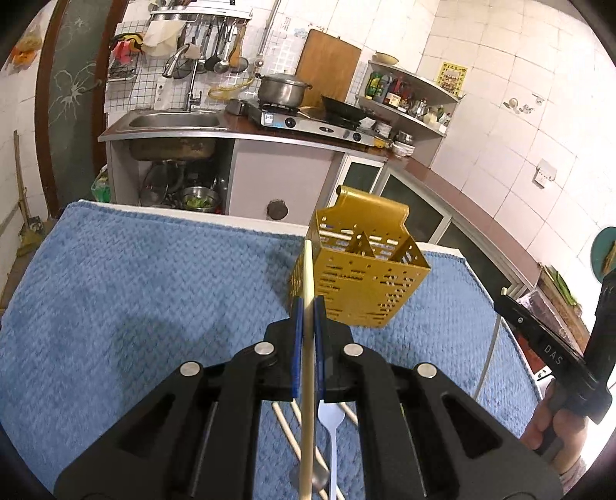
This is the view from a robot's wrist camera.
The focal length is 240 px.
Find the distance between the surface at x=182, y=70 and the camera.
Around 921 millimeters.
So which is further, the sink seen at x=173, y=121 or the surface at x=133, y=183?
The surface at x=133, y=183.
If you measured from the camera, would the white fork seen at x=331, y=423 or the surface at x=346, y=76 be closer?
The white fork seen at x=331, y=423.
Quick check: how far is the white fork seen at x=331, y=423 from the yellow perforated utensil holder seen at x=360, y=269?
Around 179 millimeters.
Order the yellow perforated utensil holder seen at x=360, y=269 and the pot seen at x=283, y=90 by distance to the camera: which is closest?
The yellow perforated utensil holder.
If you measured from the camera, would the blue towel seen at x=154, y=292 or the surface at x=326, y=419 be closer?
The surface at x=326, y=419.
